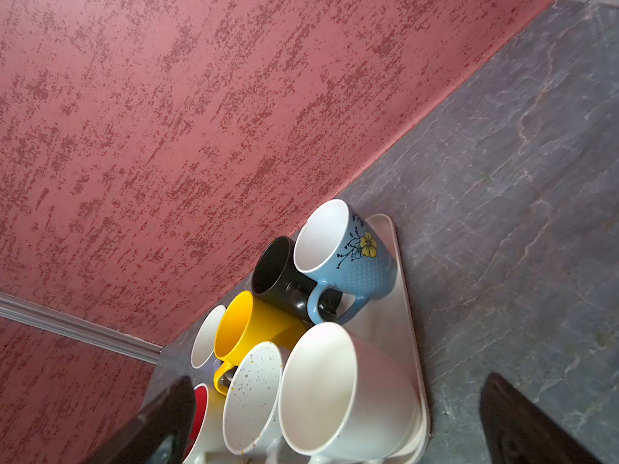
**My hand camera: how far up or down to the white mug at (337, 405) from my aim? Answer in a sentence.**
According to the wrist camera, the white mug at (337, 405) sits relative to the claw's center line at 158 millimeters down.

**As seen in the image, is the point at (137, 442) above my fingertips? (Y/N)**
N.

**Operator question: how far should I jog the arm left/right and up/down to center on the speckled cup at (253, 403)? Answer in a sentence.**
Lining up the fingers on the speckled cup at (253, 403) means moving them 83 millimeters left and 210 millimeters down.

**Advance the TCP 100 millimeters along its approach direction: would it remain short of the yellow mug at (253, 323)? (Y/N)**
Y.

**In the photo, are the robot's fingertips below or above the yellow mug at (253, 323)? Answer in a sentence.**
The robot's fingertips appear below the yellow mug at (253, 323) in the photo.

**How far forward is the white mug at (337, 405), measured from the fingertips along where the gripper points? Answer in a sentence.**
Measured along the approach axis, the fingertips are short of the white mug at (337, 405) by 101 millimeters.

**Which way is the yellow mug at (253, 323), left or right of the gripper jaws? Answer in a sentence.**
Aligning the TCP with the yellow mug at (253, 323) requires a shift to the left.

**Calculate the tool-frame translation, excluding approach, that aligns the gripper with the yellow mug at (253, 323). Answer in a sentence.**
The alignment correction needed for the yellow mug at (253, 323) in the end effector's frame is 90 millimeters left and 161 millimeters down.

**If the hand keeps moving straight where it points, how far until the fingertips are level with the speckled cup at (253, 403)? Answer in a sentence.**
Along the tool axis, the speckled cup at (253, 403) sits beyond the tool tip by 138 millimeters.

